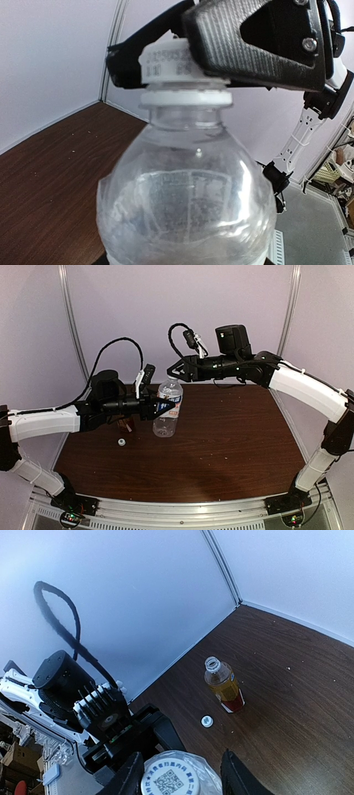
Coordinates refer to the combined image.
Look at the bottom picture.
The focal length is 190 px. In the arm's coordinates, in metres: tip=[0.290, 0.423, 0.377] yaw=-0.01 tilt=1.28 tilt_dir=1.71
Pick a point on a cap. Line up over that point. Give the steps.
Cap: at (169, 779)
Spot straight below the gripper: (182, 761)
Gap right in the picture ≈ -0.002 m
Gap up in the picture ≈ -0.012 m
Picture right, in the arm's axes = (cos(yaw), sin(yaw)) = (cos(-0.01), sin(-0.01)) = (1.000, -0.010)
Picture up, in the arm's axes = (-sin(yaw), cos(yaw)) = (0.010, 1.000)
Move = gap right × picture right + gap up × picture up = -0.002 × (1.000, -0.010) + (-0.012) × (0.010, 1.000) = (-0.002, -0.012) m
Target = tip + move = (0.290, 0.423) + (-0.002, -0.012) = (0.288, 0.411) m
Distance to move = √((-0.002)² + (-0.012)²) = 0.012 m
Lined up to begin with (within 0.02 m)? 0.012 < 0.02, so yes
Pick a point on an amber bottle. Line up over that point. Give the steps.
Amber bottle: at (223, 687)
Spot straight below the gripper: (182, 761)
Gap right in the picture ≈ -0.015 m (as if seen from straight overhead; perspective puts the point's pixel right of the landing spot)
Gap up in the picture ≈ 0.221 m
Picture right, in the arm's axes = (cos(yaw), sin(yaw)) = (cos(-0.01), sin(-0.01)) = (1.000, -0.010)
Picture up, in the arm's axes = (-sin(yaw), cos(yaw)) = (0.010, 1.000)
Move = gap right × picture right + gap up × picture up = -0.015 × (1.000, -0.010) + 0.221 × (0.010, 1.000) = (-0.013, 0.221) m
Target = tip + move = (0.290, 0.423) + (-0.013, 0.221) = (0.277, 0.644) m
Distance to move = √((-0.013)² + 0.221²) = 0.221 m
Lined up to begin with (within 0.02 m)? 0.221 ≥ 0.02, so no
